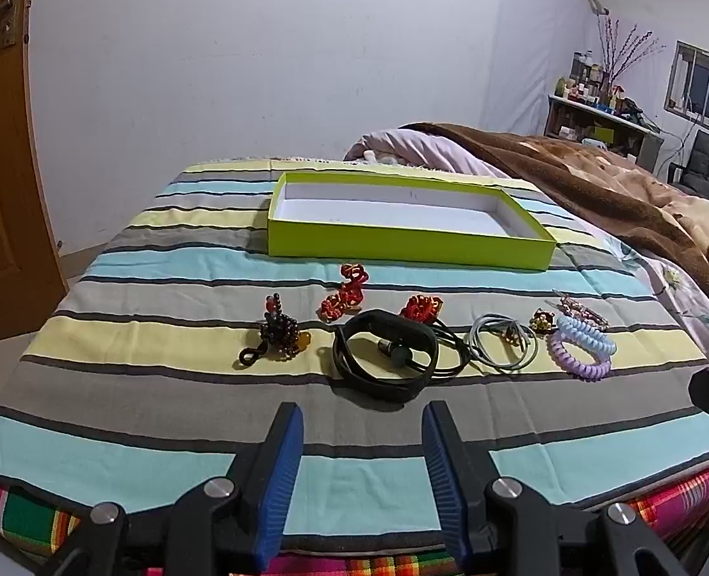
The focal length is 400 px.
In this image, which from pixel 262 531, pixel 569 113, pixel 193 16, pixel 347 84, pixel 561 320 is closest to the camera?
pixel 262 531

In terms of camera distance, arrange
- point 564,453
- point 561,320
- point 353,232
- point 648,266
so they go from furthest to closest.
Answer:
point 648,266, point 353,232, point 561,320, point 564,453

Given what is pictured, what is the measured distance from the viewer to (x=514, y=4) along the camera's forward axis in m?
1.617

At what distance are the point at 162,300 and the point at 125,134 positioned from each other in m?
1.162

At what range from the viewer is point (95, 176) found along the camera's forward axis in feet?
3.622

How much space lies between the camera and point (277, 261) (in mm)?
337

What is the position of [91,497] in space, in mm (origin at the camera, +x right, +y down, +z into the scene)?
(-127, 98, 138)

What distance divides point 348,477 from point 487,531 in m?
0.117

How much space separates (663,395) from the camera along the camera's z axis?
0.744ft

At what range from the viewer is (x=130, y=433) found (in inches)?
6.91

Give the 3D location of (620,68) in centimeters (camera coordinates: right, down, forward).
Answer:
(182.2, -155.3, 194.9)

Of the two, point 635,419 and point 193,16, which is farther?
point 193,16

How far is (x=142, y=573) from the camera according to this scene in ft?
0.194

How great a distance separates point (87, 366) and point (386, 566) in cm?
21.3

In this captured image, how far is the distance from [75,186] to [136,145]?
0.258m

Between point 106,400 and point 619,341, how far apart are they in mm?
387

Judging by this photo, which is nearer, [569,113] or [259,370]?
[259,370]

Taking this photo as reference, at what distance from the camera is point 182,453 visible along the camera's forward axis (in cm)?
17.1

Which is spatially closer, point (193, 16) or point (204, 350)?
point (204, 350)

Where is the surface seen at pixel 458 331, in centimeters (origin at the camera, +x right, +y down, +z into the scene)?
(7.6, 3.1, 28.0)

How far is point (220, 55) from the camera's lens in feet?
3.703

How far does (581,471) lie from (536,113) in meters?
2.560

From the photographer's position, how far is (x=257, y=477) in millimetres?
78
